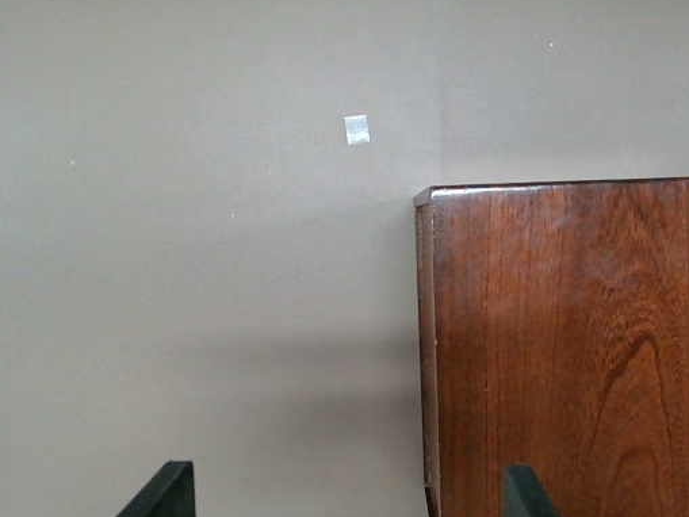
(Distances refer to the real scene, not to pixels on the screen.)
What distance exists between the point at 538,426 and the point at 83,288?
504 mm

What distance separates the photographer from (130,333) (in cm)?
61.1

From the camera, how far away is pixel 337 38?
57.1 centimetres

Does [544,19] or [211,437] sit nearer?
[544,19]

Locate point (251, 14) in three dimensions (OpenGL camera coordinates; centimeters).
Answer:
(-9.8, 26.0, -57.5)

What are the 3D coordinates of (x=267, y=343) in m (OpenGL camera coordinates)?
(-0.087, -0.097, -0.602)

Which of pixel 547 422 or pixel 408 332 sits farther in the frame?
pixel 408 332

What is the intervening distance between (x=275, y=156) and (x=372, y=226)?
131 millimetres

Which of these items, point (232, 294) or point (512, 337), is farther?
point (232, 294)

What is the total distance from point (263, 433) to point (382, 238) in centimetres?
26.5

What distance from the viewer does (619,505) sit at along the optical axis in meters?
0.38

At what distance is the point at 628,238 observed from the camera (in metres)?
0.36

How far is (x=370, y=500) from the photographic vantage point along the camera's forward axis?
1.997 feet

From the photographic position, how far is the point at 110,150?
59.6 cm

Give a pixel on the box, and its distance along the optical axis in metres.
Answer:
(609, 380), 0.374 metres

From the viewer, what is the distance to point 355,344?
1.953ft

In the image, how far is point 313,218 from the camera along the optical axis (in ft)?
1.93

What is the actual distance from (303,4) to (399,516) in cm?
58.8
